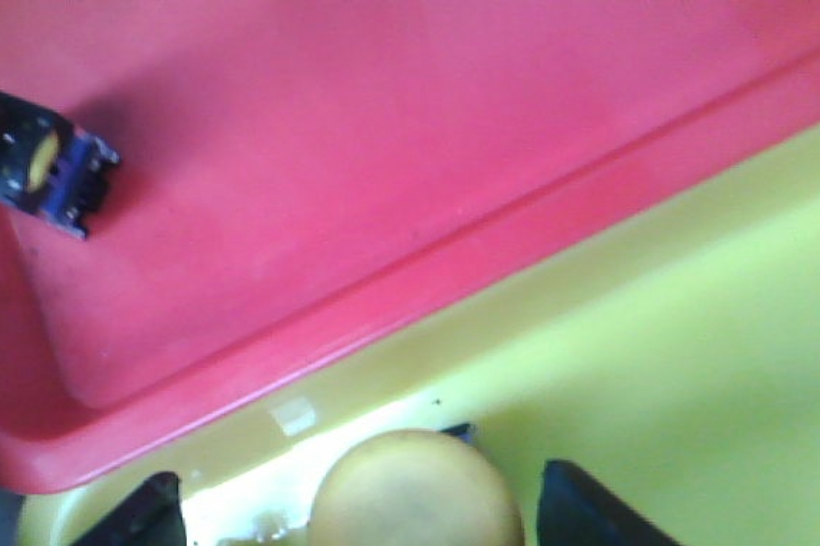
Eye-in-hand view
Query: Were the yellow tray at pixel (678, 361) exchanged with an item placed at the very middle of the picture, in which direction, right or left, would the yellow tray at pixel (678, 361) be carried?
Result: left
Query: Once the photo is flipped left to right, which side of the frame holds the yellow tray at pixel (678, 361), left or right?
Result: left
